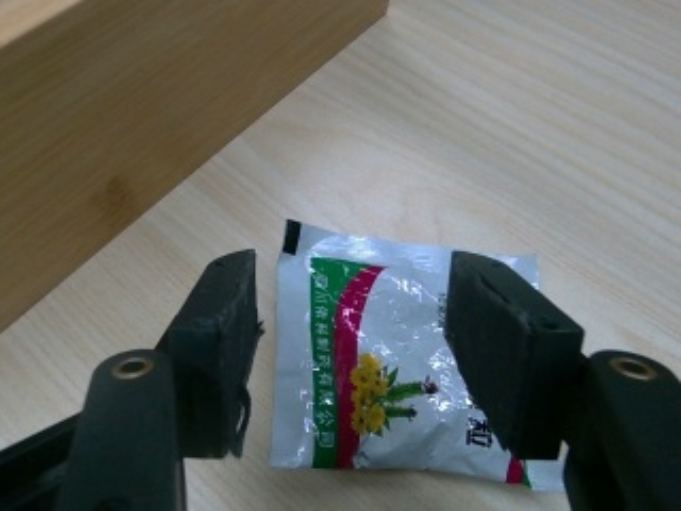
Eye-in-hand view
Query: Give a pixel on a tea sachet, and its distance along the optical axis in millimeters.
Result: (394, 352), 131 mm
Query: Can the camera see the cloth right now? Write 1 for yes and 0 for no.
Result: 0
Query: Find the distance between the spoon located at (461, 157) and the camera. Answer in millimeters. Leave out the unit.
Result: Not visible
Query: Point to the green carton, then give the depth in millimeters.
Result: Not in frame
